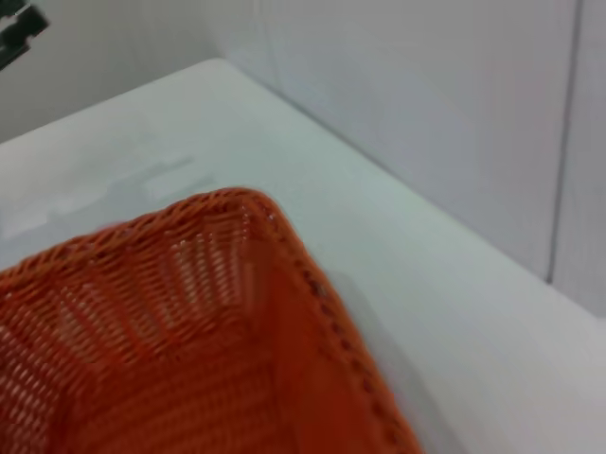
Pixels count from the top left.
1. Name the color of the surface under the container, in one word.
White
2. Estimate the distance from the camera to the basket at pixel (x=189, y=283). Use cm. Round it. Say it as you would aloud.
thirty-seven centimetres
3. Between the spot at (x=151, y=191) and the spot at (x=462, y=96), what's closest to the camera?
the spot at (x=462, y=96)
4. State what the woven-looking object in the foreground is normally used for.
Holding or carrying items
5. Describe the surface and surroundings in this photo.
A plain white surface bordered by white or pale grey walls.
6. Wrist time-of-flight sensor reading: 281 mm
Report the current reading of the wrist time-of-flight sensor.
281 mm
